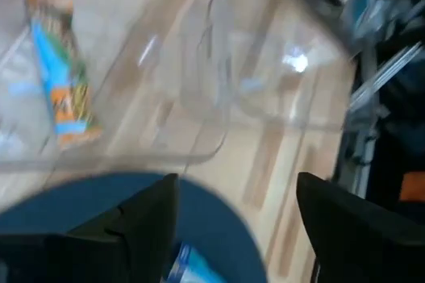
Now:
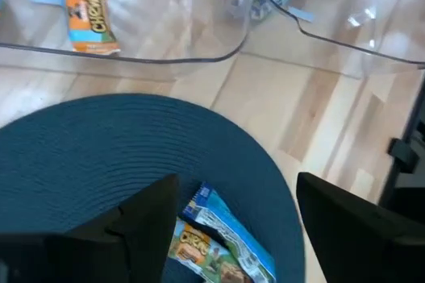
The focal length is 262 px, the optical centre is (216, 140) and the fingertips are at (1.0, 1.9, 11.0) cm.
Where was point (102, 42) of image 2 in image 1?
[85, 130]
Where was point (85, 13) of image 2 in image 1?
[70, 106]
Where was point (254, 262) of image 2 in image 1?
out of view
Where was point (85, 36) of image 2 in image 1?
[69, 128]
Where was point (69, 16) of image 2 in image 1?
[55, 112]
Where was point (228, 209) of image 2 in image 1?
[206, 263]
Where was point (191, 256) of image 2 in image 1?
out of view
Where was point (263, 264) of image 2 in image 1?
out of view
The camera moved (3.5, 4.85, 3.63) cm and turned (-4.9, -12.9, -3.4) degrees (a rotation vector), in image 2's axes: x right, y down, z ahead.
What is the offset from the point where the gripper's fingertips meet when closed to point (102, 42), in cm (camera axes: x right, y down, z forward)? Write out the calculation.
Same point in image 1: (85, 130)
Lens distortion: small
Corrected for the turn = (85, 130) rotated by (4.9, 12.9, 3.4) degrees = (153, 104)
Parallax in y = 104 - 42 = 62 px
Pixels from centre = 104 - 140 = -36 px
Depth = (focal length × move down - pixels from centre × move ahead) / parallax = (262 × 4.85 - (-36) × 3.63) / 62 = (1270.7 - (-130.68)) / 62 = 1401.38 / 62 = 22.6 cm
Right of the camera ≈ -10.0 cm
Down from the camera ≈ -8.5 cm
Offset = (right, down, depth) - fingertips = (-10.0, -8.5, 22.6) - (1.0, 1.9, 11.0) = (-11.0, -10.4, 11.6) cm
If I closed now, would that point be between the fingertips? no
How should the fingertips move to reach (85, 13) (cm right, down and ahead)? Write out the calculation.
Same point in image 1: (70, 106)
Lens distortion: small
Corrected for the turn = (70, 106) rotated by (4.9, 12.9, 3.4) degrees = (141, 81)
Parallax in y = 81 - 13 = 68 px
Pixels from centre = 81 - 140 = -59 px
Depth = (focal length × move down - pixels from centre × move ahead) / parallax = (262 × 4.85 - (-59) × 3.63) / 68 = (1270.7 - (-214.17)) / 68 = 1484.87 / 68 = 21.8 cm
Right of the camera ≈ -11.1 cm
Down from the camera ≈ -10.7 cm
Offset = (right, down, depth) - fingertips = (-11.1, -10.7, 21.8) - (1.0, 1.9, 11.0) = (-12.1, -12.6, 10.8) cm
If I closed now, would that point be between the fingertips? no
